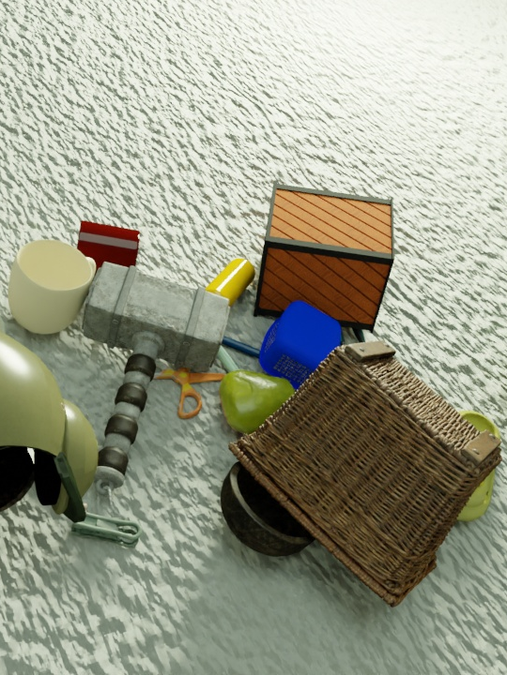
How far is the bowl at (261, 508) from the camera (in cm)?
96.8
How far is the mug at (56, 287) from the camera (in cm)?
110.8
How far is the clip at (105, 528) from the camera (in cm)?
93.4
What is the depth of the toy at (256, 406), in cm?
109.5
